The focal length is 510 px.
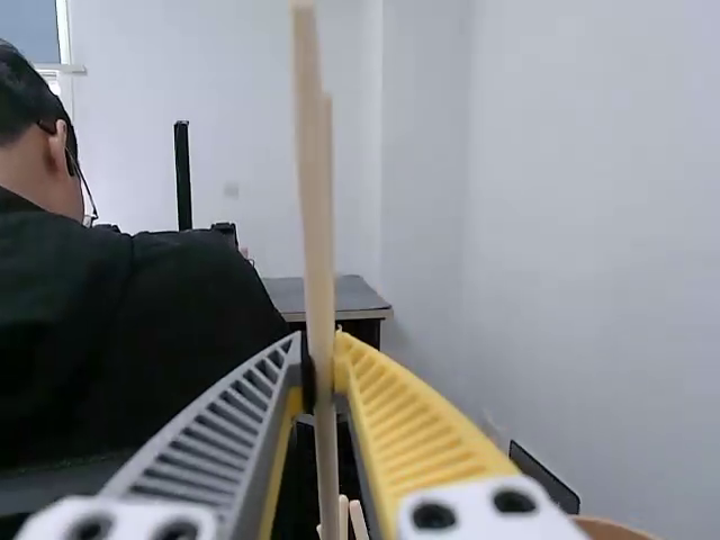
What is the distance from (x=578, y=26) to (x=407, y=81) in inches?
24.33

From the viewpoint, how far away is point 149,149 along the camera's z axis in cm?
185.5

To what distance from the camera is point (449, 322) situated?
4.509ft

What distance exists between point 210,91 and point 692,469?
1.754 meters

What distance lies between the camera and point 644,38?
775mm

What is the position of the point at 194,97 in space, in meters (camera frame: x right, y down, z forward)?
(-0.593, -0.620, 1.828)

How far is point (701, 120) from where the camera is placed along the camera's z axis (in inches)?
27.45

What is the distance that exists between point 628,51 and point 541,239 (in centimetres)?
35.8

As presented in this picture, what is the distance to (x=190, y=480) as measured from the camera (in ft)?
0.272

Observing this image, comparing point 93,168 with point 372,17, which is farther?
point 93,168

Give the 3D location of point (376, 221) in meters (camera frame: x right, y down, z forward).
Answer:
(0.054, -0.158, 1.627)

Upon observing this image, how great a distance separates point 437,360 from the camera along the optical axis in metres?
1.448

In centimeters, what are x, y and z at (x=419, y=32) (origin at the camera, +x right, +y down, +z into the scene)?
(16.2, -64.9, 138.9)

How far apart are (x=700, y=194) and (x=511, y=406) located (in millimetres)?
621

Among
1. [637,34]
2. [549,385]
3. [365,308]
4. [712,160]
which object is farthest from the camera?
[365,308]

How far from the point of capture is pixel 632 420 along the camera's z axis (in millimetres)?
828

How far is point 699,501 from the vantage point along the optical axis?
725 mm

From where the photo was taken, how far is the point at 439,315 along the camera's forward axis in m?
1.414

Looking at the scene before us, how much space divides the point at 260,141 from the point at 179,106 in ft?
1.023

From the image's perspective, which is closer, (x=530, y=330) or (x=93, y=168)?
(x=530, y=330)

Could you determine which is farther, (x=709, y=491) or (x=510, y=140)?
(x=510, y=140)

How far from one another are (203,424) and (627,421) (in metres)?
0.908

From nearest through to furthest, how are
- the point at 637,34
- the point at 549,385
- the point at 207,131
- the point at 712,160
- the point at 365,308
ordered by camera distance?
the point at 712,160 < the point at 637,34 < the point at 549,385 < the point at 365,308 < the point at 207,131
